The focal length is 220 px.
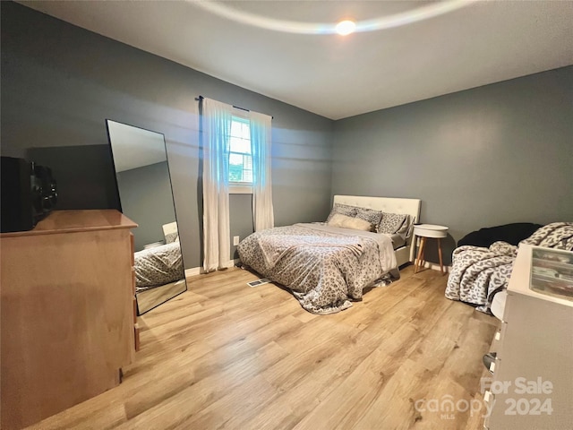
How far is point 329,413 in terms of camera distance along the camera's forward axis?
1.10 meters

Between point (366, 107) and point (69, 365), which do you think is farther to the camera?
point (366, 107)

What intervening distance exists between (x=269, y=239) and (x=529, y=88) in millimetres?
3378

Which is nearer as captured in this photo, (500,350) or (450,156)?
(500,350)

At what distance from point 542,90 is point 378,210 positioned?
85.8 inches

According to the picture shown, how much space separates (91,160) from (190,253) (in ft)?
4.35

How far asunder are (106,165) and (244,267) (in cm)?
190

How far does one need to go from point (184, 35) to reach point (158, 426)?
277cm

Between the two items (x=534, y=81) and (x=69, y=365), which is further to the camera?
(x=534, y=81)

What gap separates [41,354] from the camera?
40.1 inches

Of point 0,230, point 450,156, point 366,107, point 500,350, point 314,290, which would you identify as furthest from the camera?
point 366,107

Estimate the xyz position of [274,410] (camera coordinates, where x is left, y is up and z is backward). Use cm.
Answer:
(6, -97, -111)

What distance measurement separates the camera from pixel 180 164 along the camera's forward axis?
2.58 metres

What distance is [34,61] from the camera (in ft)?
5.79

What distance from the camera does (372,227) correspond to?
322 cm

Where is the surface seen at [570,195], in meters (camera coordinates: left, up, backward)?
(-2.92, 0.20, -2.29)

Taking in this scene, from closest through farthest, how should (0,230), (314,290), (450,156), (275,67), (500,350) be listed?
(500,350) < (0,230) < (314,290) < (275,67) < (450,156)

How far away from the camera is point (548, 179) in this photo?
2406mm

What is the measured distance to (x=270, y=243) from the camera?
103 inches

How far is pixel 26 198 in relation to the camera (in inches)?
38.8

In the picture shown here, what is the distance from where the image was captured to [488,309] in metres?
2.09

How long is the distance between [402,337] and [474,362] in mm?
424

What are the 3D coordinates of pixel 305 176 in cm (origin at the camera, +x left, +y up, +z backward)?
(-34, 68, -398)
